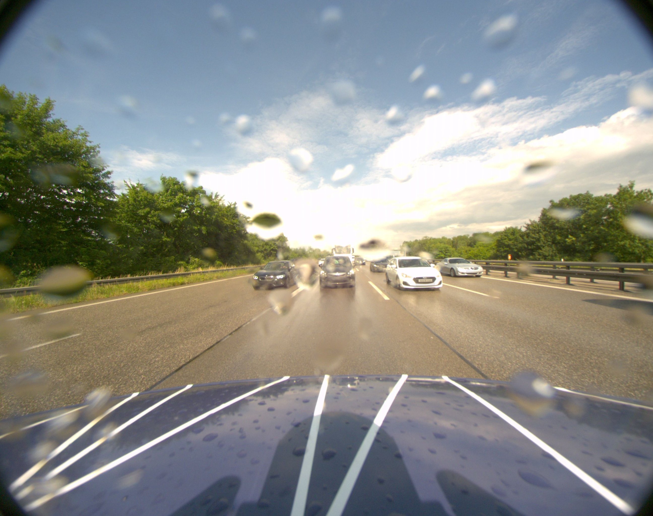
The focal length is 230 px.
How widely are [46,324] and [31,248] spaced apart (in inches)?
377

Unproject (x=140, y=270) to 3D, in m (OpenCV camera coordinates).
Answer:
(-13.69, 0.71, 16.81)

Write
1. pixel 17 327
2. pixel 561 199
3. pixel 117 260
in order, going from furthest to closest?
pixel 561 199 → pixel 117 260 → pixel 17 327

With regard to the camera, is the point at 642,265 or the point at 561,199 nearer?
the point at 642,265

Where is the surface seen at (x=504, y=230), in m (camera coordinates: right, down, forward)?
(39.42, -6.66, 51.06)

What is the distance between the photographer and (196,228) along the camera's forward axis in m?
21.6

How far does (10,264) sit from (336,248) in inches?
1047

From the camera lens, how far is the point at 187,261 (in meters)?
22.2

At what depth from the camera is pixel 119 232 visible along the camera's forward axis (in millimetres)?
15482

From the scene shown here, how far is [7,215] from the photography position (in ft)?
35.1

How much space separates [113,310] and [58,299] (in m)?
3.51

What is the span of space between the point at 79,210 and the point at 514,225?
215ft

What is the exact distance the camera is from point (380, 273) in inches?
808

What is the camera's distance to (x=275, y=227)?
49378 millimetres

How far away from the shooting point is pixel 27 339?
17.0ft

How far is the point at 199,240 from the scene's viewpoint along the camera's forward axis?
25702 millimetres

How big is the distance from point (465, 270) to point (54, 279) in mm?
24498

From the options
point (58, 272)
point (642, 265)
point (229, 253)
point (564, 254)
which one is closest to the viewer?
point (642, 265)

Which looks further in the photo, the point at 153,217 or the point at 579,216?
the point at 579,216

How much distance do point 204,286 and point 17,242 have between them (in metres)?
8.29

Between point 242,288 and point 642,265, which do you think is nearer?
point 642,265

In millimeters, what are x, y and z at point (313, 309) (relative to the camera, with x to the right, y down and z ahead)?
(-458, 1571, 7401)

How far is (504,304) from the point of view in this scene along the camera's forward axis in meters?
7.29
